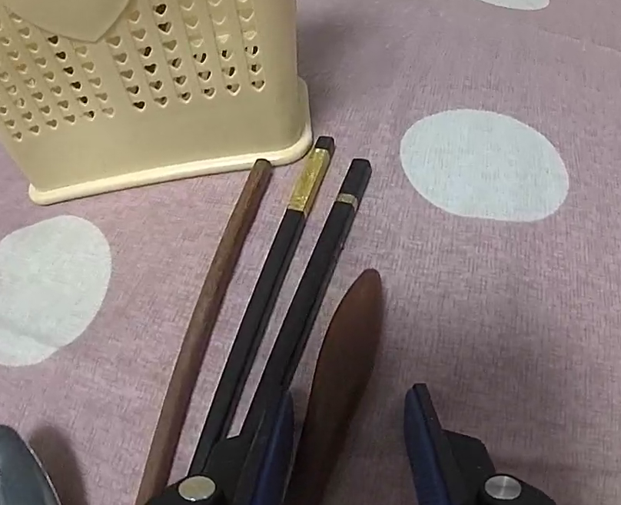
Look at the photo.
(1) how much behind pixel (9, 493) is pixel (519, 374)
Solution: about 1.2 inches
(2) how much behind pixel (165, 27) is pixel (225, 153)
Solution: about 1.9 inches
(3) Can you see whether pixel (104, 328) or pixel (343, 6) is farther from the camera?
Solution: pixel (343, 6)
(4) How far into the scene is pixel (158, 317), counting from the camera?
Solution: about 6.0 inches
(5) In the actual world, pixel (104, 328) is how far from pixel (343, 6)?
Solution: about 9.5 inches
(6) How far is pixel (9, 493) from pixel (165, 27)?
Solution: about 5.8 inches
